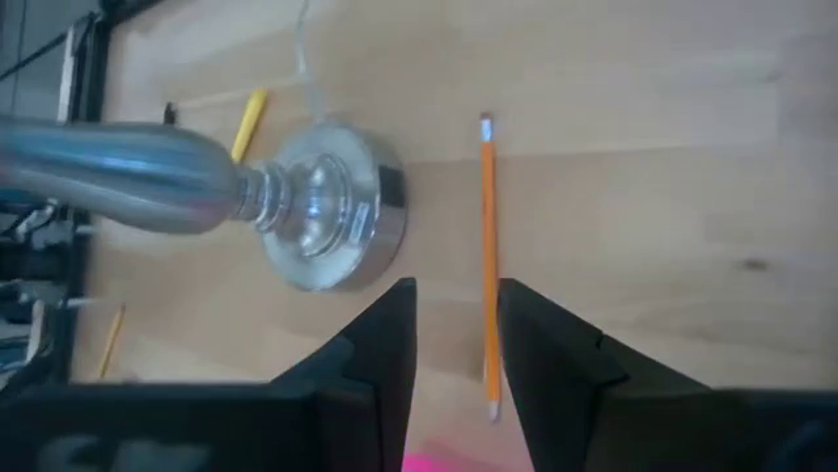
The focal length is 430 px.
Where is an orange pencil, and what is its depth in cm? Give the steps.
Position in the image: (489, 257)
Endpoints: (488, 115), (493, 420)
Size in pixels = √((493 - 488)² + (420 - 115)²) = 305 px
Physical size ≈ 18.9 cm
Distance = focal length × physical size / size in pixels = 430 × 18.9 / 305 = 26.6 cm
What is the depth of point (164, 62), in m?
0.55
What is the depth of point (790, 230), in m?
0.19
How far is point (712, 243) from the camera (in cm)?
20.2
